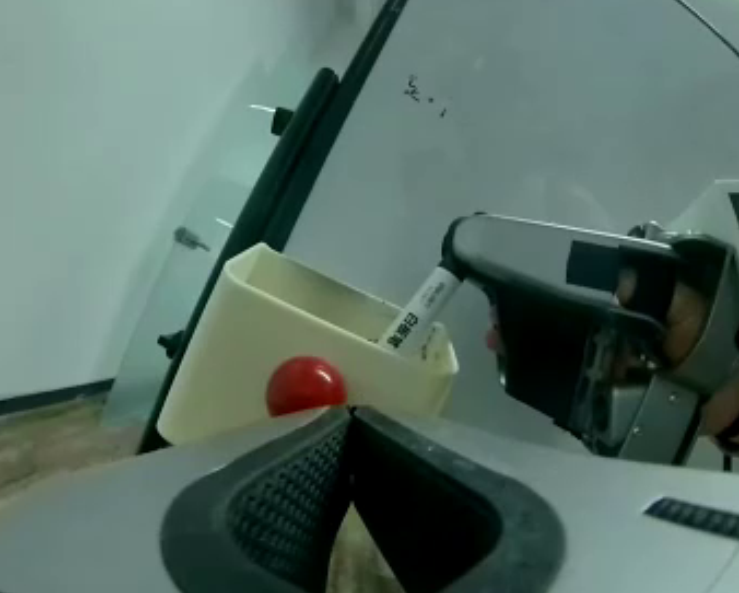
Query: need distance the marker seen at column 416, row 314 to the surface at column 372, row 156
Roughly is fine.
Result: Around 15 cm.
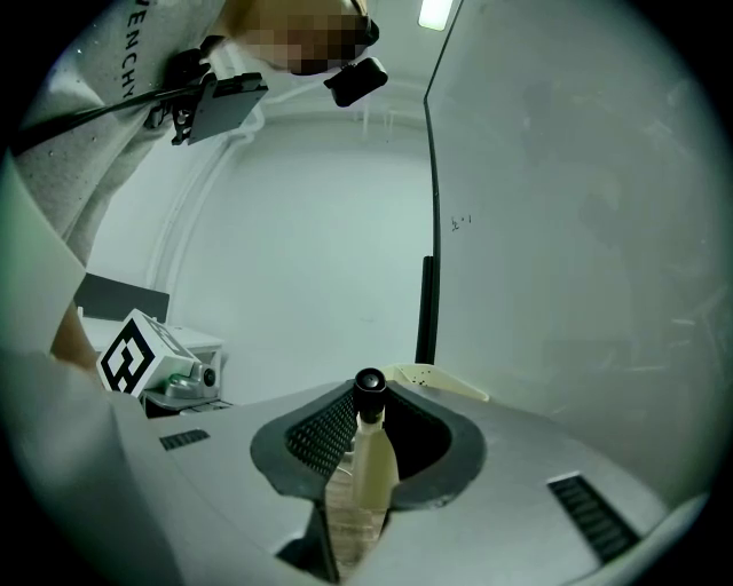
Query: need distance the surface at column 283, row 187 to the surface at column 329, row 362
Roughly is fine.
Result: Around 171 cm.
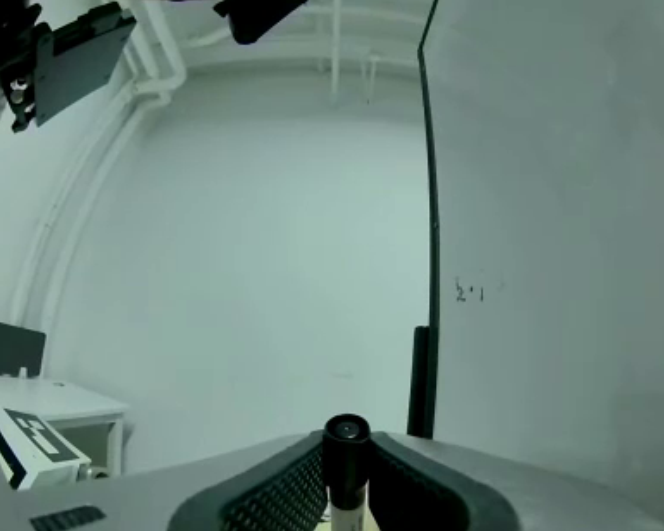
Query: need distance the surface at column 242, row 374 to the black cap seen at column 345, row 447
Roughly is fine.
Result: Around 134 cm.
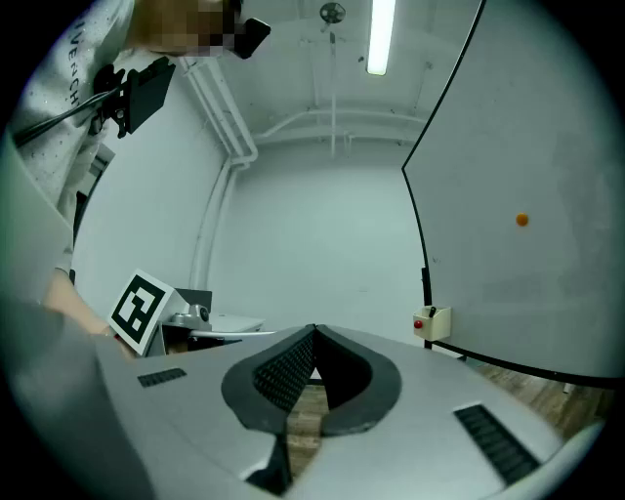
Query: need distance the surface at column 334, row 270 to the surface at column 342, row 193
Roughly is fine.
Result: Around 107 cm.
